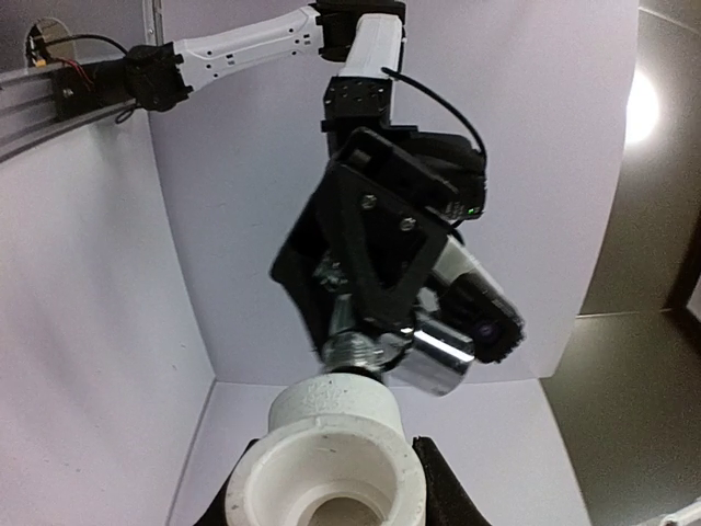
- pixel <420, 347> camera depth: 127 millimetres
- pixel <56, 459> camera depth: 343 millimetres
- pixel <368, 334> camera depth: 122 millimetres
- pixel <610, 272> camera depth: 1205 millimetres
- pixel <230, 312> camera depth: 865 millimetres
